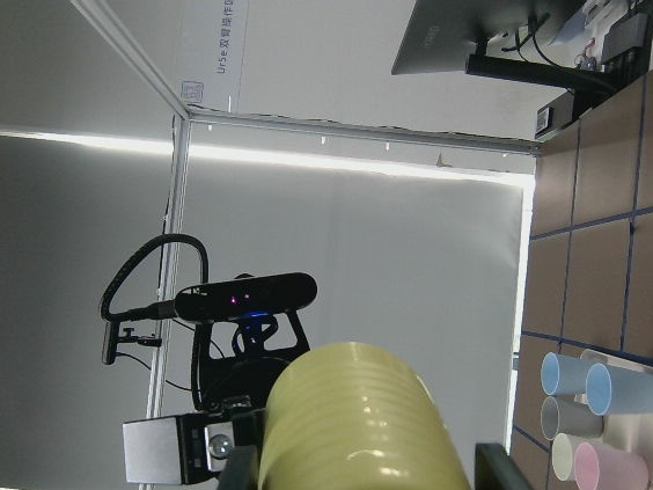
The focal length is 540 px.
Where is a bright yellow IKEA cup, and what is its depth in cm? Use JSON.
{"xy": [364, 480], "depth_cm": 11.2}
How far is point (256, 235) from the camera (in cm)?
208.6
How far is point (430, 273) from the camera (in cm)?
207.4
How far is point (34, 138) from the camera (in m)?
2.21
